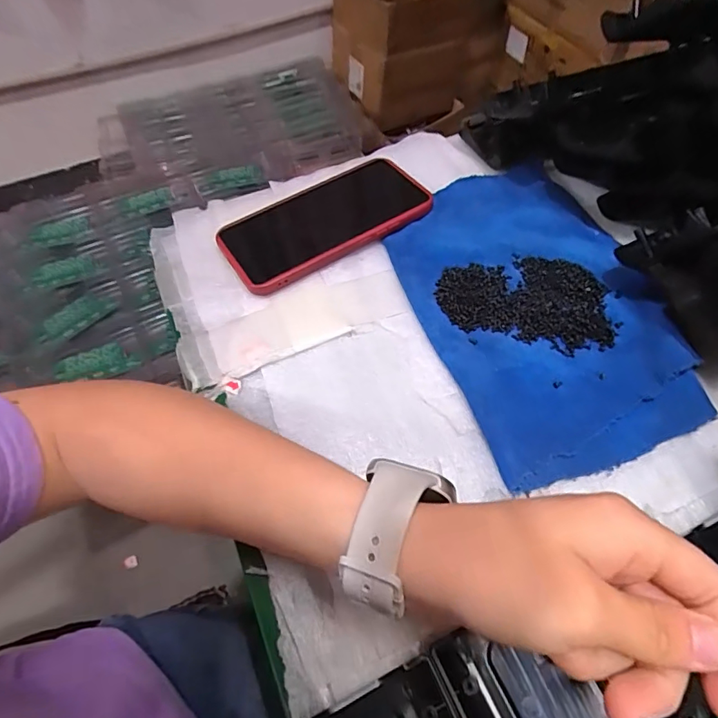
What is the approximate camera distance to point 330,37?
1.45 metres

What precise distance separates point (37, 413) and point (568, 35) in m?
1.58

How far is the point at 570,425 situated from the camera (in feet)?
0.93

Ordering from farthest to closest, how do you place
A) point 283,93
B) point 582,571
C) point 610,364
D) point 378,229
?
point 283,93, point 378,229, point 610,364, point 582,571

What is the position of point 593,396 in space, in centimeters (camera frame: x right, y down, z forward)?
(14.5, 2.3, 29.3)

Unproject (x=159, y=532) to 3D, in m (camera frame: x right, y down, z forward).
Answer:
(-0.431, 0.375, 1.043)

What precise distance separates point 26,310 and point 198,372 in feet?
1.78

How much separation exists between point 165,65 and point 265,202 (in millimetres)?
1192

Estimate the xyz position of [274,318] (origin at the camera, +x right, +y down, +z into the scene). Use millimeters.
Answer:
(-60, -29, 339)

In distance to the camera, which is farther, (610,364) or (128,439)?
(610,364)

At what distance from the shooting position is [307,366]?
0.32 m

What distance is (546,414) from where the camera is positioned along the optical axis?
0.947 feet

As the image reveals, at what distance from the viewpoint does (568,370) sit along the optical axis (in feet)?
1.00

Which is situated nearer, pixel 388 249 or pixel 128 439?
pixel 128 439

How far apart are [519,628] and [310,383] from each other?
193 mm

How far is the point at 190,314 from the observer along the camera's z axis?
34.9 cm

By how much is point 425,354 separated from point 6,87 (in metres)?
1.43

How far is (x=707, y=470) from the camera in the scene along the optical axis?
272 millimetres

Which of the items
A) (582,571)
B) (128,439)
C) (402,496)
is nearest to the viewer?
(582,571)

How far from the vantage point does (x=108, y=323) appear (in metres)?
0.67

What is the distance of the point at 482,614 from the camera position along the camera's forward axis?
0.16m

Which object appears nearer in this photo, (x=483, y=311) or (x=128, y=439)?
(x=128, y=439)

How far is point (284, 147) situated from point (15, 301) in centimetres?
85.0
